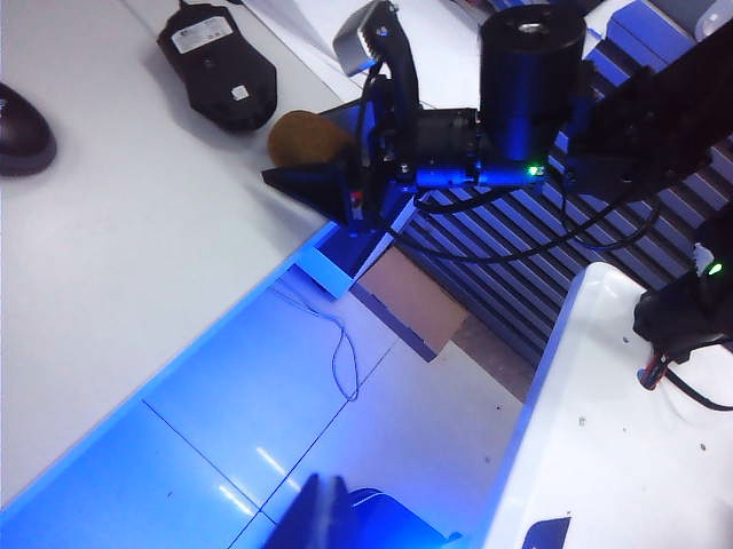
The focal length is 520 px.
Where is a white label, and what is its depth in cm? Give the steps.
Pixel: (212, 29)
Edge pixels: (175, 44), (227, 23)
Apparent size = √((227 − 175)² + (44 − 23)²) = 56 px
Real size ≈ 4.3 cm
Distance = focal length × real size ÷ apparent size = 520 × 4.3 ÷ 56 = 39.9 cm
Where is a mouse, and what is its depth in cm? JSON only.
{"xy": [26, 136], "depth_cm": 31.9}
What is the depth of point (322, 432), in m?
1.097
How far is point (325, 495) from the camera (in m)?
1.038
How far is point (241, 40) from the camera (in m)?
0.401
